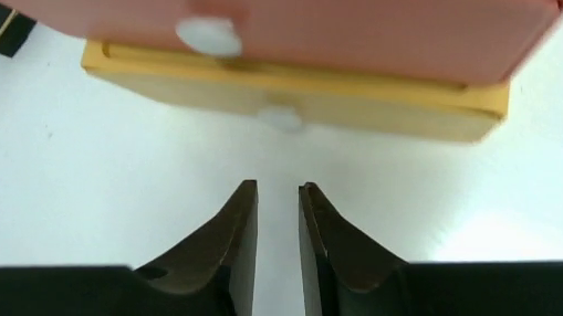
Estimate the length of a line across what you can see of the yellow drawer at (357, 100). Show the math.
Real span ≈ 18.5 cm
Endpoints: (89, 74), (507, 115)
Span in the image = sqrt((507 - 89)^2 + (115 - 74)^2) = 420 px
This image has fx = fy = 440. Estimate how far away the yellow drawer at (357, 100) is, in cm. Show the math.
Distance from the camera = focal length * real span / span in the image = 440 * 18.5 / 420 = 19.4 cm
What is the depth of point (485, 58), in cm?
12.5
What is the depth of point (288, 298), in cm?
22.7
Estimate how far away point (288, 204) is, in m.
0.238
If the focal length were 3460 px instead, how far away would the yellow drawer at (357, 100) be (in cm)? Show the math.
Distance from the camera = focal length * real span / span in the image = 3460 * 18.5 / 420 = 152.4 cm
